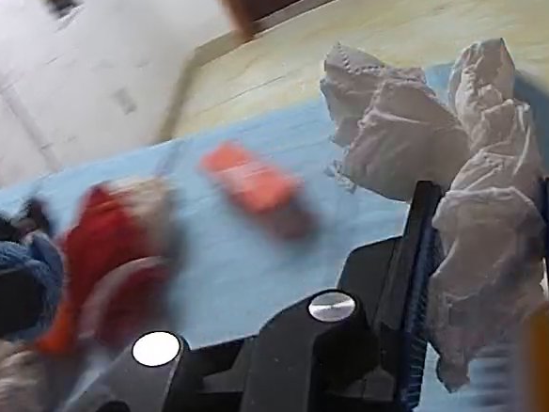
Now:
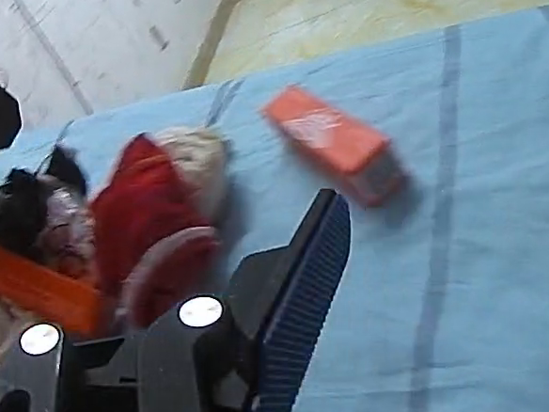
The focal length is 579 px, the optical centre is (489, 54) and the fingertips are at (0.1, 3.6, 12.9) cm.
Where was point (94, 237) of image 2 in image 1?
[64, 271]
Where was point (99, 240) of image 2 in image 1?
[68, 273]
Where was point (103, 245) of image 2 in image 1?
[70, 277]
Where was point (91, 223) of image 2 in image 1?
[62, 259]
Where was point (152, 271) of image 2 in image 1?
[108, 299]
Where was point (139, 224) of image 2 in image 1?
[96, 260]
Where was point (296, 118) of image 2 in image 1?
[233, 166]
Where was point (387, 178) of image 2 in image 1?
[300, 215]
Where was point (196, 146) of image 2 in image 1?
[144, 194]
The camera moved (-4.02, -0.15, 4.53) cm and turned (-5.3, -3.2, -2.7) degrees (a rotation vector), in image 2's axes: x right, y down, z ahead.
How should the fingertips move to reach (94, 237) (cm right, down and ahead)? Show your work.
Match in image 1: (64, 271)
Lens distortion: too large to triangulate
Depth ≈ 21.5 cm
Right of the camera ≈ -18.6 cm
Down from the camera ≈ 8.6 cm
From the fingertips = (right, down, depth) - fingertips = (-18.6, 8.6, 21.5) - (0.1, 3.6, 12.9) = (-18.7, 5.0, 8.6) cm
Between the fingers? no
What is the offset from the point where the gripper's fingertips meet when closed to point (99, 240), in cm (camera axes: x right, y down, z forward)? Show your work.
Match in image 1: (68, 273)
Lens distortion: too large to triangulate
Depth ≈ 21.3 cm
Right of the camera ≈ -18.1 cm
Down from the camera ≈ 8.6 cm
From the fingertips = (right, down, depth) - fingertips = (-18.1, 8.6, 21.3) - (0.1, 3.6, 12.9) = (-18.2, 5.0, 8.4) cm
Between the fingers? no
